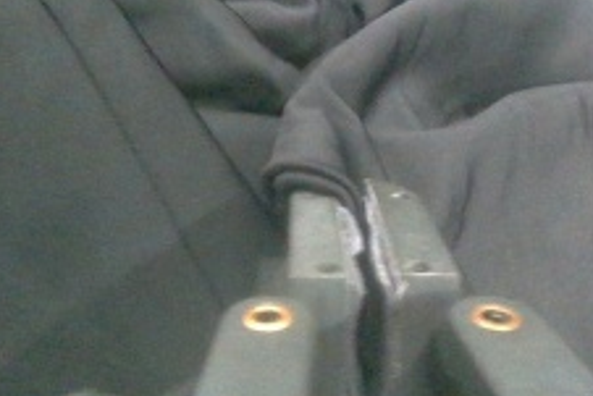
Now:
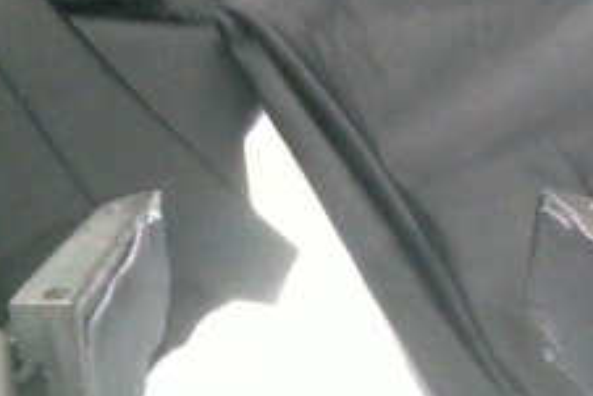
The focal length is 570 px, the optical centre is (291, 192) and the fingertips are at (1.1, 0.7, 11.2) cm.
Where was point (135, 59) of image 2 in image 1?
[249, 154]
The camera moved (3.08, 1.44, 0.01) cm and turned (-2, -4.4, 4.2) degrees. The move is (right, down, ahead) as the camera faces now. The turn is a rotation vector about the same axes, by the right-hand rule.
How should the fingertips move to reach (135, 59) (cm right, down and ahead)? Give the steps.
Match in image 1: (249, 154)
Lens distortion: small
Corrected for the turn = (249, 154) rotated by (2, 4.4, -4.2) degrees = (289, 136)
Parallax in x = 289 - 135 = 154 px
Pixels from centre = 289 - 291 = -2 px
Depth = (focal length * move right - pixels from centre * move ahead) / parallax = (570 * 3.08 - (-2) * 0.01) / 154 = (1755.6 - (-0.02)) / 154 = 1755.62 / 154 = 11.4 cm
Right of the camera = (x - centre x) * depth / focal length = (135 - 291) * 11.4 / 570 = -3.1 cm
Down from the camera = (y - centre y) * depth / focal length = (59 - 192) * 11.4 / 570 = -2.7 cm
Offset = (right, down, depth) - fingertips = (-3.1, -2.7, 11.4) - (1.1, 0.7, 11.2) = (-4.2, -3.4, 0.2) cm
Is that point where the fingertips would close? no
